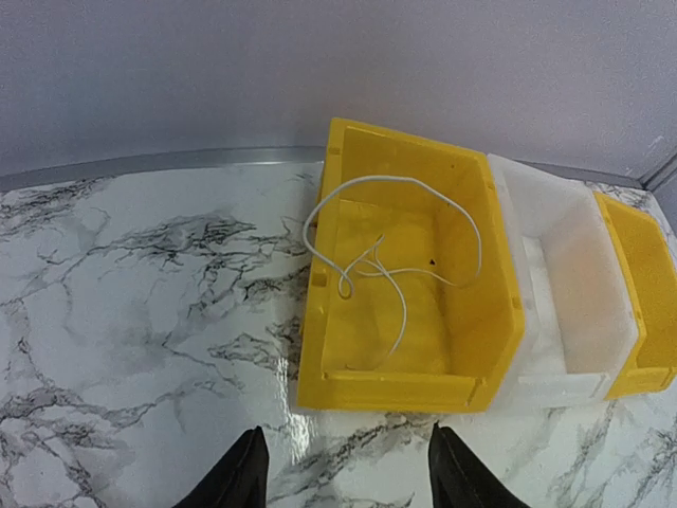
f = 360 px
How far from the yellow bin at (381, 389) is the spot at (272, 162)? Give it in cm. 21.2 cm.
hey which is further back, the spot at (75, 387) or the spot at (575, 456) The spot at (575, 456).
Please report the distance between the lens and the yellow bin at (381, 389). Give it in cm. 18.7 cm.
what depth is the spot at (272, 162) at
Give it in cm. 30.2 cm.
